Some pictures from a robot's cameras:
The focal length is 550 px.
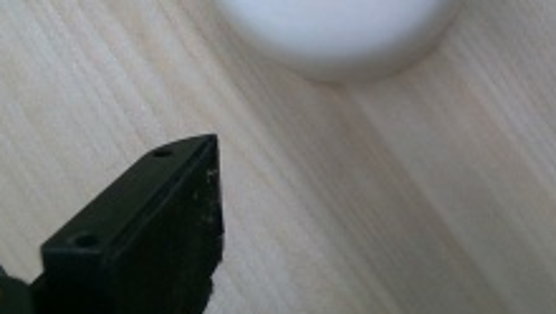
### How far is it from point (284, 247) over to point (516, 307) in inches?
Approximately 2.6 inches.

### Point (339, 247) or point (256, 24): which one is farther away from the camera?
Point (339, 247) sits farther back.

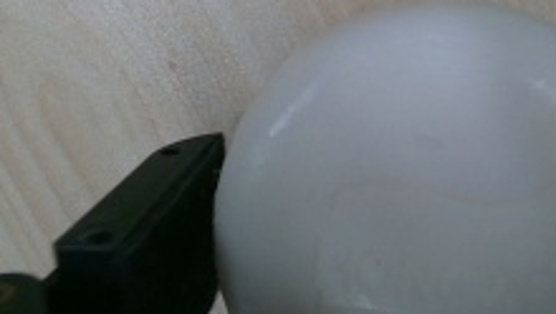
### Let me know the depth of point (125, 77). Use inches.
Approximately 4.4 inches.

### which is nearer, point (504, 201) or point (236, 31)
The nearer one is point (504, 201).

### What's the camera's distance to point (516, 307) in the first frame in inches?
Somewhere near 5.7 inches.

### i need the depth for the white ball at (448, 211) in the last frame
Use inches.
Depth: 2.6 inches.

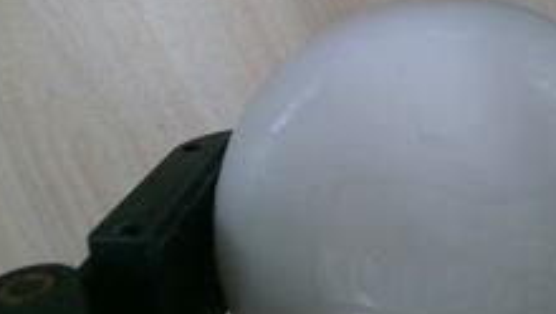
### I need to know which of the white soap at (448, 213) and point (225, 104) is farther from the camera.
Point (225, 104) is the farther one.

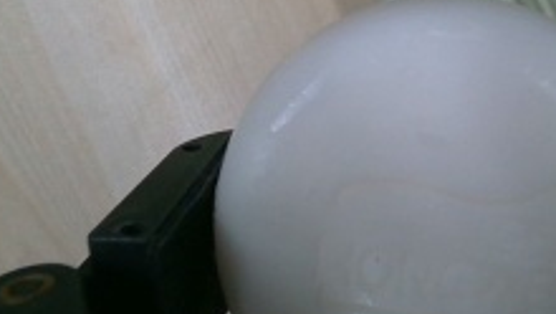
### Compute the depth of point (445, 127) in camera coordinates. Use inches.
Approximately 2.5 inches.

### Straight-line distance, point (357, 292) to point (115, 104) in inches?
Approximately 5.7 inches.

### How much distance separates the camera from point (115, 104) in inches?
I'd say 7.7 inches.

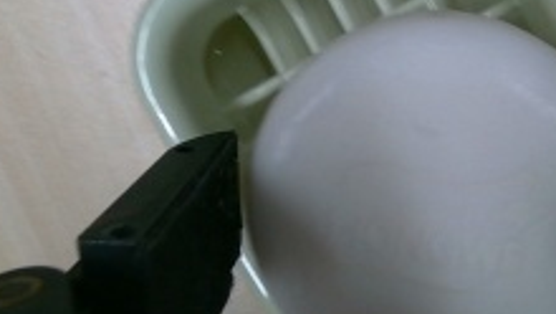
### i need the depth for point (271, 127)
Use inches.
Around 2.9 inches.

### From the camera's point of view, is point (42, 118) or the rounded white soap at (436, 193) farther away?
I think point (42, 118).

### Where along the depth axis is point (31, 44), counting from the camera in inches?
Approximately 5.9 inches.

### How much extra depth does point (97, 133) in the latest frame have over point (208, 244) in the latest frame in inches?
Roughly 2.7 inches farther from the camera.

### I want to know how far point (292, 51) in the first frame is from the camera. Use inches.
It's about 4.8 inches away.

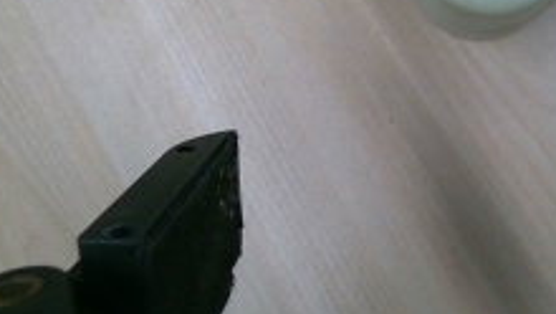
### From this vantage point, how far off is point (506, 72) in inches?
Looks like 5.9 inches.

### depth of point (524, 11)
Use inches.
I'd estimate 4.7 inches.

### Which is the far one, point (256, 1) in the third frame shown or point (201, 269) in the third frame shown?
Point (256, 1) in the third frame shown is deeper.

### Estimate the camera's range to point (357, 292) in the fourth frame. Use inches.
Estimated at 2.8 inches.

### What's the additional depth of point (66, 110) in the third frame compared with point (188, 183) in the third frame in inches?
About 3.6 inches further away.

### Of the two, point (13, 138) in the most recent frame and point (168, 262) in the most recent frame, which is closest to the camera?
Point (168, 262) in the most recent frame, it seems.

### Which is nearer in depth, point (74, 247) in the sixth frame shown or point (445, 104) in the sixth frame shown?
I'd say point (445, 104) in the sixth frame shown.

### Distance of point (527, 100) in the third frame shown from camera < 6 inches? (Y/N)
Y

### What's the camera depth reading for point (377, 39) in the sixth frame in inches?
Approximately 6.3 inches.

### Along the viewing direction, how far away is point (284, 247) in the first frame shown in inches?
Point (284, 247) in the first frame shown sits about 6.1 inches away.

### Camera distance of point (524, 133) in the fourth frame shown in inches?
Around 2.4 inches.

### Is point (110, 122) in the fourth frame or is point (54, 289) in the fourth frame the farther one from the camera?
Point (110, 122) in the fourth frame, it's more distant.

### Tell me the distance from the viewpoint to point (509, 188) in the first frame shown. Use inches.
Point (509, 188) in the first frame shown sits about 5.7 inches away.

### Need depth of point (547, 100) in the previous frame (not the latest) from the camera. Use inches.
The depth is 2.5 inches.

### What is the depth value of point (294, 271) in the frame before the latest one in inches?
Point (294, 271) in the frame before the latest one sits about 3.0 inches away.

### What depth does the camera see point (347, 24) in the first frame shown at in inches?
4.6 inches from the camera.

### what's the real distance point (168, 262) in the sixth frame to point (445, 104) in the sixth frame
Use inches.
It's about 4.2 inches.

